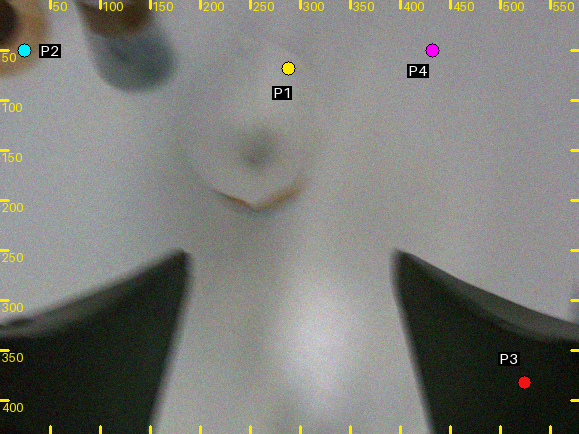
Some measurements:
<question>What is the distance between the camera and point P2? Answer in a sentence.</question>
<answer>The depth is 40.9 cm.</answer>
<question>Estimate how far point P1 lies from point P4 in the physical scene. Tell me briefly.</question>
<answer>roughly 29.0 cm</answer>
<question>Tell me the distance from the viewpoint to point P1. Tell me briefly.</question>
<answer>About 25.0 cm from the camera.</answer>
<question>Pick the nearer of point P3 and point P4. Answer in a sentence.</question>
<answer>Point P3 sits closer.</answer>
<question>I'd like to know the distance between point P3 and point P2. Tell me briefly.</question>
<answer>About 54.5 cm.</answer>
